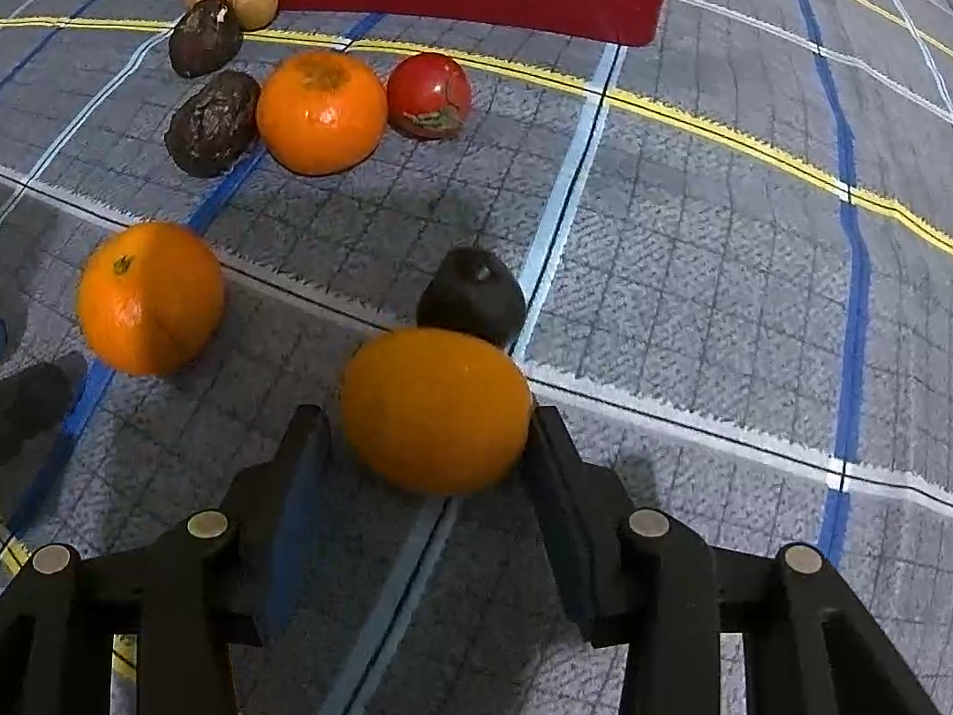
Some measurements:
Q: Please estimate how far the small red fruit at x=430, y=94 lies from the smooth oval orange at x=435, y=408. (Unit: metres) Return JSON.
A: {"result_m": 0.100}
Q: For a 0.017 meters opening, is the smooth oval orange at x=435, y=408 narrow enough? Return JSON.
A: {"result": false}
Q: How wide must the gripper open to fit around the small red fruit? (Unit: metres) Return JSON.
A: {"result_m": 0.026}
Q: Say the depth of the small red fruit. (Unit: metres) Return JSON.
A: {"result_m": 0.160}
